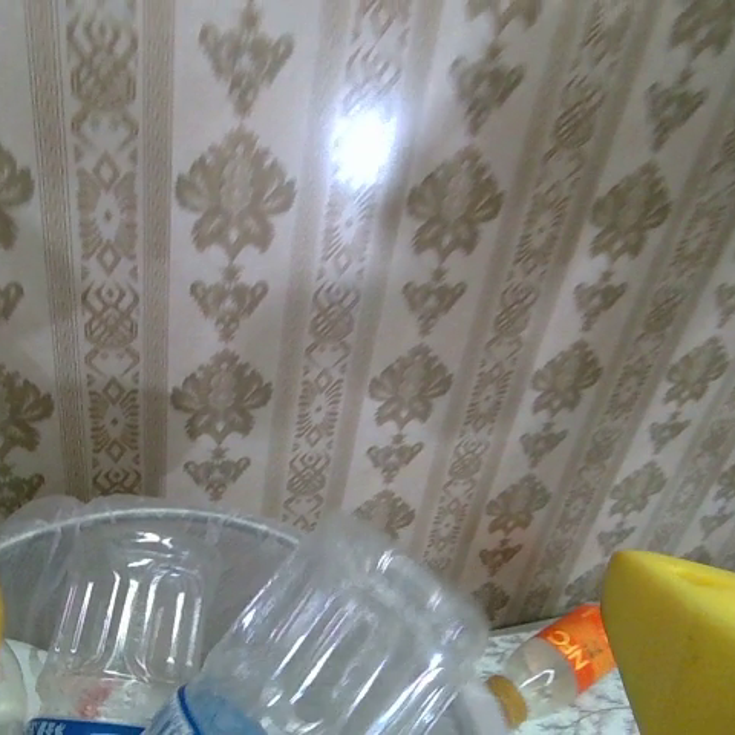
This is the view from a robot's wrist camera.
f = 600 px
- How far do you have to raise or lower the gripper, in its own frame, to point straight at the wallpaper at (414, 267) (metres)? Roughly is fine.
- Down 0.04 metres
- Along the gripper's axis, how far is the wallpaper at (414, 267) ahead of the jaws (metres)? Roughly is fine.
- 0.31 metres
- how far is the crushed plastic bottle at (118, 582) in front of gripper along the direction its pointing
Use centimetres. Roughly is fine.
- 18 centimetres
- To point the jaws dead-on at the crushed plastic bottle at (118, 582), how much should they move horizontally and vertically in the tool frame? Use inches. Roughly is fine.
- Left 4 inches / down 7 inches
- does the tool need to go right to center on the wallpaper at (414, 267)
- Yes
